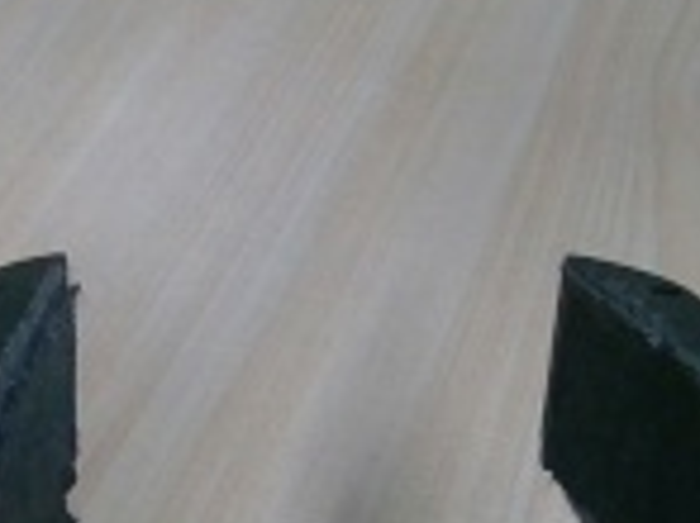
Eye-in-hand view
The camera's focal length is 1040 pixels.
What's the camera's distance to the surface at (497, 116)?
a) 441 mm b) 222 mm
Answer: b)
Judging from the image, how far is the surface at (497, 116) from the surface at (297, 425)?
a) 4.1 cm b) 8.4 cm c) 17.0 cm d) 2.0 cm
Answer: b)
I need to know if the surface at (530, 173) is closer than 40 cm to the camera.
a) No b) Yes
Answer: b)
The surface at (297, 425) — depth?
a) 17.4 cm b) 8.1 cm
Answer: a)
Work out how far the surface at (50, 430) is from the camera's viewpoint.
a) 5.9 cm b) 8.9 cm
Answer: b)
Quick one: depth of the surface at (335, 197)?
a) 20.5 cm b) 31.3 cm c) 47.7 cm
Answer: a)
